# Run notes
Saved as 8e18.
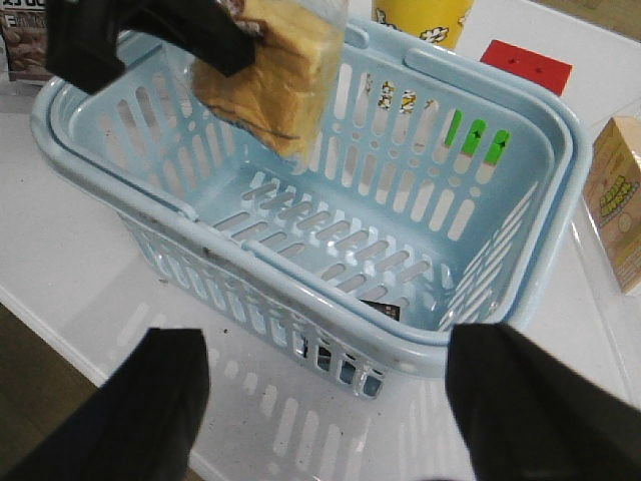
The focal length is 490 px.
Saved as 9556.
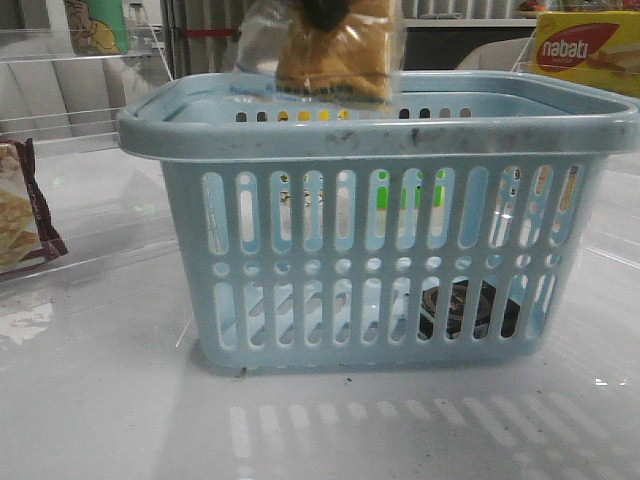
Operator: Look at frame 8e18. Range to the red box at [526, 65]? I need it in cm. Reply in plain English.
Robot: Around 51.8 centimetres.
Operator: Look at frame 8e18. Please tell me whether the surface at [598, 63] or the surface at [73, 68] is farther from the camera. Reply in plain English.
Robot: The surface at [598, 63], by depth.
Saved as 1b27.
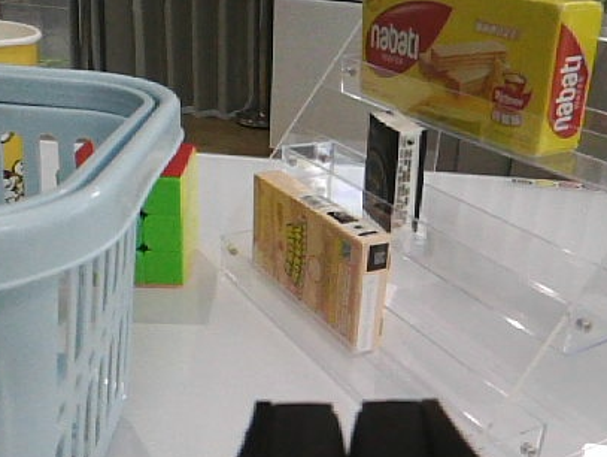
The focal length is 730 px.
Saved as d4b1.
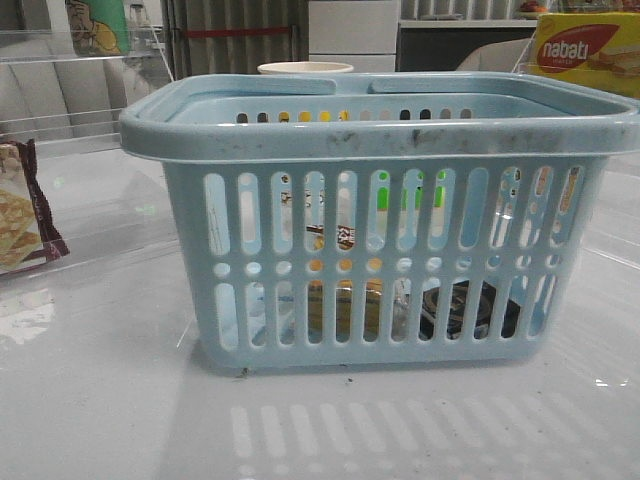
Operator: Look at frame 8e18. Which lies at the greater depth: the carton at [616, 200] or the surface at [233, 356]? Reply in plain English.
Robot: The carton at [616, 200] is the more distant one.
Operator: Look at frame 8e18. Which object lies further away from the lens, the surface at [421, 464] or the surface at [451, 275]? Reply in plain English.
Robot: Farther: the surface at [451, 275]
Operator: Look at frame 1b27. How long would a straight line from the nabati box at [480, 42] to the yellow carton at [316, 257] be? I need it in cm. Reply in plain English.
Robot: Just about 17.8 centimetres.
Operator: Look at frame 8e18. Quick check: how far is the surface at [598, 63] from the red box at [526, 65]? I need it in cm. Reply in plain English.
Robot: Just about 24.0 centimetres.
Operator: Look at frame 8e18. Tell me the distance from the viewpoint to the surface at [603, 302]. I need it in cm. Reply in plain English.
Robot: Depth: 46.1 centimetres.
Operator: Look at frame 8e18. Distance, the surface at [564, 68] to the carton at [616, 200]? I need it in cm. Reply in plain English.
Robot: I get 15.0 centimetres.
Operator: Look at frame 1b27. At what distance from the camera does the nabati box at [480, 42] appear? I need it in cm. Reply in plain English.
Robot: Its depth is about 47.1 centimetres.
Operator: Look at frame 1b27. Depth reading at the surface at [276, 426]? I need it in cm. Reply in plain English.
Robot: It's roughly 10.5 centimetres from the lens.
